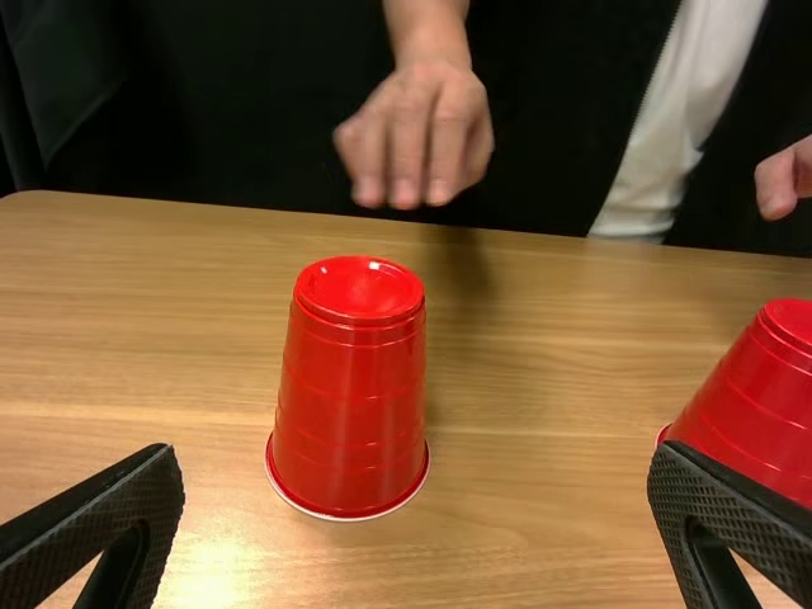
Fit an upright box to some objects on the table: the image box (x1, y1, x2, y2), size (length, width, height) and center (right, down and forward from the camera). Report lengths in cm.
1. red plastic cup: [266, 256, 429, 520]; [7.1, 6.9, 11.4]; [-2.6, 4.7, 25.1] cm

